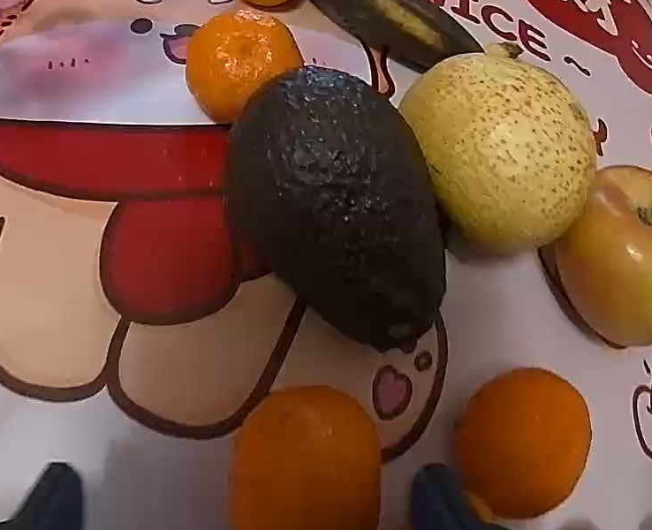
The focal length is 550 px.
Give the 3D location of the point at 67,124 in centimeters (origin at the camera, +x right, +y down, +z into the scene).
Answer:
(-8.8, -5.2, 17.0)

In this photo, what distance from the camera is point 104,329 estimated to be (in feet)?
0.479

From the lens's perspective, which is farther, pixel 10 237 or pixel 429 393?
pixel 429 393

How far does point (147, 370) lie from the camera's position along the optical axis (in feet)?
0.476

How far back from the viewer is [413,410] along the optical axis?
0.166 metres

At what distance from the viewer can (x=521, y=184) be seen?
14.4cm

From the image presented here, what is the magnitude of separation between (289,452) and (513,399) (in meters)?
0.068

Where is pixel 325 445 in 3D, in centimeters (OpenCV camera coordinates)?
(0.1, 4.0, 11.6)

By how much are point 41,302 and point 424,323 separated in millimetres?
111

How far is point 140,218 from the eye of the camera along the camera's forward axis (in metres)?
0.164

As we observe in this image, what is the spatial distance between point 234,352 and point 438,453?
0.237 ft

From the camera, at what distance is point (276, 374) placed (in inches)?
6.19

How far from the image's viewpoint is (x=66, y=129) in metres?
0.169

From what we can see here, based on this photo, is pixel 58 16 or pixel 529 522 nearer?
pixel 529 522

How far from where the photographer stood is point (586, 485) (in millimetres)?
177

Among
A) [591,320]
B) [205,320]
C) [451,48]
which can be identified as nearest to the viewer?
[205,320]

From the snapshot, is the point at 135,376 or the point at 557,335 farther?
the point at 557,335

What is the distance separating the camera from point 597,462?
18.3cm

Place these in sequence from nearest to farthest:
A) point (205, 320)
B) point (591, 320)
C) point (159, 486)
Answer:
point (159, 486)
point (205, 320)
point (591, 320)

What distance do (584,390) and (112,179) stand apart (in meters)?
0.190

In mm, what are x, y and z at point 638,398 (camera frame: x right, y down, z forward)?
(138, 52, 203)

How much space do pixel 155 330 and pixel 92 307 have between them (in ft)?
0.065

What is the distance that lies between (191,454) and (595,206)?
0.154m
